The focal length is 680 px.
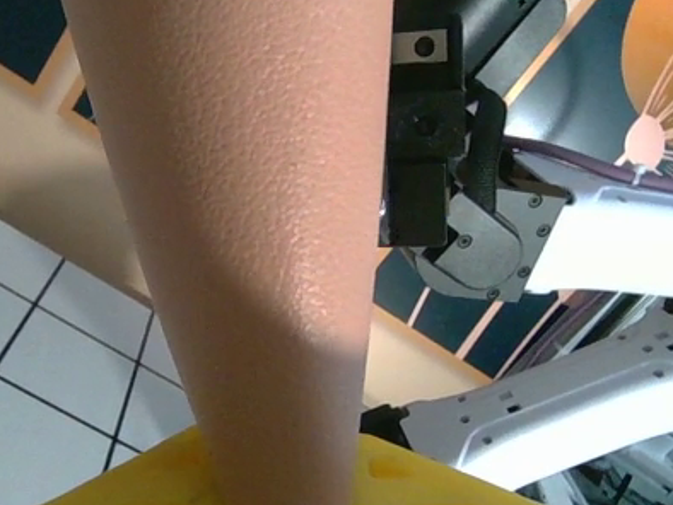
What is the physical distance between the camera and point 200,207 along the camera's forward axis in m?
0.050

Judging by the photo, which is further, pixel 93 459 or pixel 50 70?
pixel 50 70

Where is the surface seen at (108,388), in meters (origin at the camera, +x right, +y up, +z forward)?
(-0.180, -0.107, 0.523)

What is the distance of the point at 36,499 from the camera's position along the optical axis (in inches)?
15.73

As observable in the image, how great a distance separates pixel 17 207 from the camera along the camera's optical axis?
65.9 centimetres

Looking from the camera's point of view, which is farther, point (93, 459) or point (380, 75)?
point (93, 459)

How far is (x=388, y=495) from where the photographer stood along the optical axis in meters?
0.075

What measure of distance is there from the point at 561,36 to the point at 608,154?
13.3cm

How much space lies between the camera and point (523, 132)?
0.685 m

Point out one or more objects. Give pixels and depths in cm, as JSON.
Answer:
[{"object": "card holder", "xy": [236, 186], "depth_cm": 4.9}]

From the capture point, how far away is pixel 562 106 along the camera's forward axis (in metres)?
0.679

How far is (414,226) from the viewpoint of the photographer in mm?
287

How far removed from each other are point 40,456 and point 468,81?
35.1 cm

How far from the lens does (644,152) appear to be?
2.325 feet

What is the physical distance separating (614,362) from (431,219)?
20.8cm

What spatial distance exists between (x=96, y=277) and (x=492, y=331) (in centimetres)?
44.1

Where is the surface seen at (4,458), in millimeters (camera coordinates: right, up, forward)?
(-207, -129, 406)

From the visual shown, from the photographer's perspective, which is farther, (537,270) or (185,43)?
(537,270)
